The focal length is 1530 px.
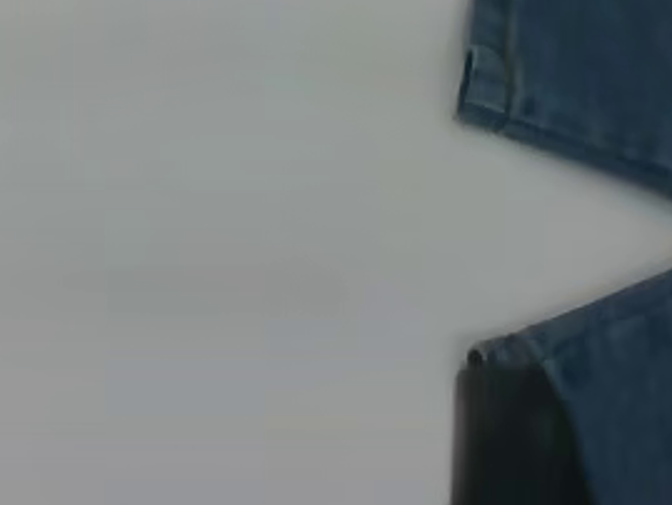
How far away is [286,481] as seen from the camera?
0.480 meters

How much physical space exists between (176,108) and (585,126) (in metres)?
0.144

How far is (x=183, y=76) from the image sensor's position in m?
0.546

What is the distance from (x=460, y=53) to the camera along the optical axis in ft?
1.817

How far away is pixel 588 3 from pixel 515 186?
0.263 feet

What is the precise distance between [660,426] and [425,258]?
0.092m

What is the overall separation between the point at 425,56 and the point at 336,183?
63 mm

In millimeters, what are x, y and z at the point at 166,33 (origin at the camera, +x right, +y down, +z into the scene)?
(-62, -80, 555)

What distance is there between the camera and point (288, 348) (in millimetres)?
500

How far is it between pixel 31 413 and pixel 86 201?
7.8 centimetres

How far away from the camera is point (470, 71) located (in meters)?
0.544

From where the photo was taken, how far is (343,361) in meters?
0.498

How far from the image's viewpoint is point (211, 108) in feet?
1.774

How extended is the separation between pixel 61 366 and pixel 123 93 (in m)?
0.106

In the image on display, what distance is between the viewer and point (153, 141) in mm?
533

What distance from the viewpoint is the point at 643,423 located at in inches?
19.24

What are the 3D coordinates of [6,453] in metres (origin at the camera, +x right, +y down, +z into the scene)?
(-0.103, 0.063, 0.481)

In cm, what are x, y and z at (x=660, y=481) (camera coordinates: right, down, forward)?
(9.9, 7.0, 48.2)
